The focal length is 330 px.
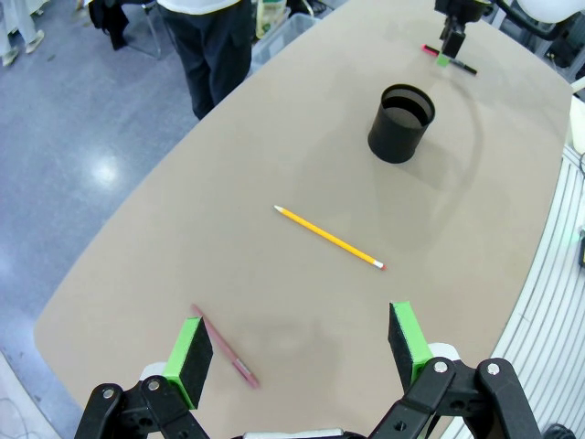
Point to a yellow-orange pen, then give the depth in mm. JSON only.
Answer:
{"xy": [328, 238], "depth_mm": 474}

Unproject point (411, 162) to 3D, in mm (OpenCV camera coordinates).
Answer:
(194, -105, 519)

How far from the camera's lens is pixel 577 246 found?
1.965 ft

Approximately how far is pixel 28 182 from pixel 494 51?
93.84 inches

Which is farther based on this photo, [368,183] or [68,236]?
[68,236]

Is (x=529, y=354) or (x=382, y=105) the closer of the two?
(x=382, y=105)

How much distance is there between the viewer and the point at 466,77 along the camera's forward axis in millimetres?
588

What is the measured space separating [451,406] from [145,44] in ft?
8.280

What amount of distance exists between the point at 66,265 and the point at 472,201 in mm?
1780

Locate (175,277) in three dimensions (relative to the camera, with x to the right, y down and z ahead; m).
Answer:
(-0.173, 0.075, 0.461)

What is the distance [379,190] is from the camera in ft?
1.648

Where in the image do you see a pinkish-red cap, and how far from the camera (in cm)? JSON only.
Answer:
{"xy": [429, 48], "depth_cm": 60.6}

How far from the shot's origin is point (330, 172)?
1.684 feet

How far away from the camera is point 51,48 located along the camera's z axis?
2.032 metres

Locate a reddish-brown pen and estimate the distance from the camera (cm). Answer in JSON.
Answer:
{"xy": [223, 346], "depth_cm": 42.6}

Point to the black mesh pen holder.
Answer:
(401, 122)

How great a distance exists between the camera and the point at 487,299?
443 mm

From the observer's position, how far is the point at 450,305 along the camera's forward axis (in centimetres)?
44.2

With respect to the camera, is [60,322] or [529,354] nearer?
[60,322]

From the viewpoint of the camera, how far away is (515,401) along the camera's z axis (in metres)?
0.072

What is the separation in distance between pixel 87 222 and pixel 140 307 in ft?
4.548
